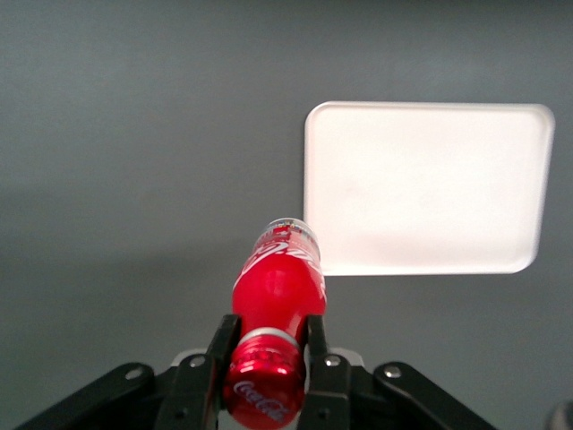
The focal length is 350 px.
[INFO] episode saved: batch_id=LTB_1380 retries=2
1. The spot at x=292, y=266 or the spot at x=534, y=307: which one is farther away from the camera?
spot at x=534, y=307
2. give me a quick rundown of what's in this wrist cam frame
A black two-fingered gripper at the bottom is holding a red Coca-Cola bottle, cap end toward the camera. Behind it, a white tray sits on a plain grey surface. Something dark is just peeking in at the bottom right corner.
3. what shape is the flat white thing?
It's a rectangle with rounded corners.
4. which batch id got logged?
LTB_1380
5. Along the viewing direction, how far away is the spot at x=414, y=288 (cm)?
58.1
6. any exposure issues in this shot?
Yes, the white area is close to blown out.
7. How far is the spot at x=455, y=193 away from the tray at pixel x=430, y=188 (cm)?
4.3
